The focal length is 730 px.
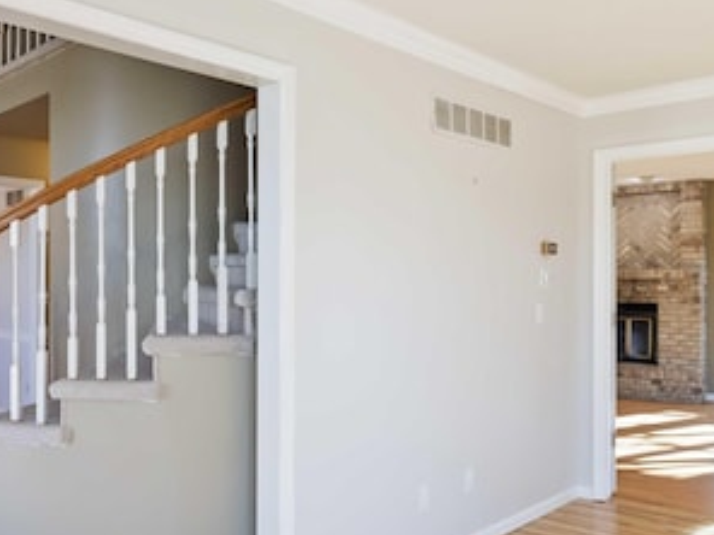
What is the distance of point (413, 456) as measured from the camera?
3.47 m

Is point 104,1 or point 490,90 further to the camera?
point 490,90

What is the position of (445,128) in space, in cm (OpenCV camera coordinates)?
(39, -67, 373)

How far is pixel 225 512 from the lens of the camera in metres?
2.90

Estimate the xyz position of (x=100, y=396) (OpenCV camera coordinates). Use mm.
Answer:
(-1021, 515, 2733)

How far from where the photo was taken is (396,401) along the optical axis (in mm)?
3359

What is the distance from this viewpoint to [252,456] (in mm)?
2943

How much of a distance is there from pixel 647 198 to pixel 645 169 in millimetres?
1962

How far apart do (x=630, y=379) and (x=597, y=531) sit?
518 cm

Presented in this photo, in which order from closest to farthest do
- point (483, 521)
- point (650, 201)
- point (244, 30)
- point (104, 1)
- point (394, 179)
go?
point (104, 1)
point (244, 30)
point (394, 179)
point (483, 521)
point (650, 201)

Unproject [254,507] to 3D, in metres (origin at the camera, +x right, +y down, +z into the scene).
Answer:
(-0.43, 1.00, 2.95)

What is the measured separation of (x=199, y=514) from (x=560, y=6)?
2.57 meters

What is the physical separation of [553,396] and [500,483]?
80 centimetres

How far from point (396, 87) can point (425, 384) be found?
138 centimetres

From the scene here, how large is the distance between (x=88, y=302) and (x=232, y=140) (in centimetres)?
141

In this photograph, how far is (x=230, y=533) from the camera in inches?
115

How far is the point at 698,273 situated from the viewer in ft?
29.3

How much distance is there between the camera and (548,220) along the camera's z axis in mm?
4678

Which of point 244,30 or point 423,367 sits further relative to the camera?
point 423,367

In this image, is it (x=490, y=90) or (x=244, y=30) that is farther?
(x=490, y=90)

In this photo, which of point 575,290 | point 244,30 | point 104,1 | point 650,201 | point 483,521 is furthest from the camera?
point 650,201

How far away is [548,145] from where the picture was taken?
185 inches

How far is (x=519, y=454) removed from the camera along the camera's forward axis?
4.37 m
